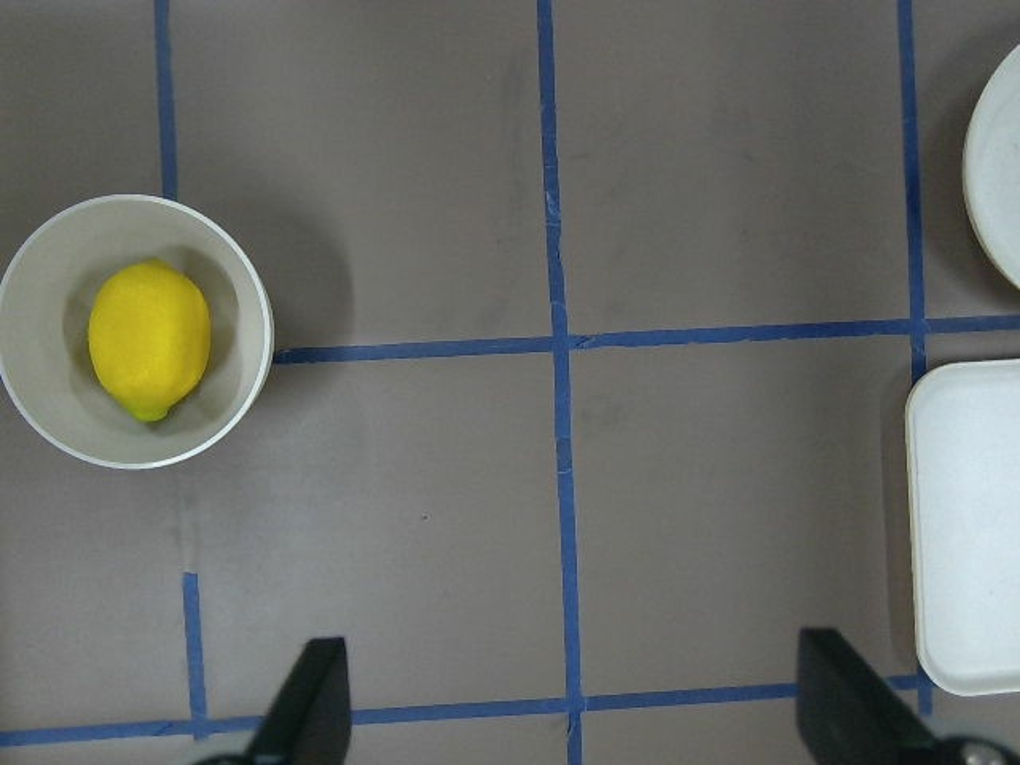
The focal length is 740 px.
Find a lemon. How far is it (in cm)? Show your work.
Location: (149, 338)
Edge pixels: (101, 288), (199, 386)
Size in pixels = sqrt((199 - 101)^2 + (386 - 288)^2) = 139 px
True size: about 7.6 cm
Depth = focal length * true size / size in pixels = 740 * 7.6 / 139 = 40.5 cm
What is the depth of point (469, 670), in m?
0.49
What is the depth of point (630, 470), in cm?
48.7
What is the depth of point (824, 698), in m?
0.13
